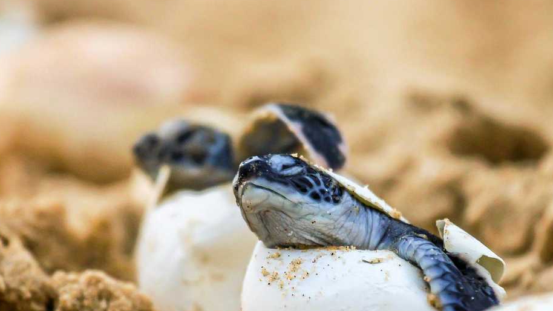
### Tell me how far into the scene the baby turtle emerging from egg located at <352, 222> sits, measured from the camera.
0.264 metres

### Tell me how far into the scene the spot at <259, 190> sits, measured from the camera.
0.253 metres

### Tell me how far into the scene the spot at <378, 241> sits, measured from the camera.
0.265 metres

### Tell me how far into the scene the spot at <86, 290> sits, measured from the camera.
0.297 metres

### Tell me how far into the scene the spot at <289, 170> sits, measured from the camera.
0.256 metres

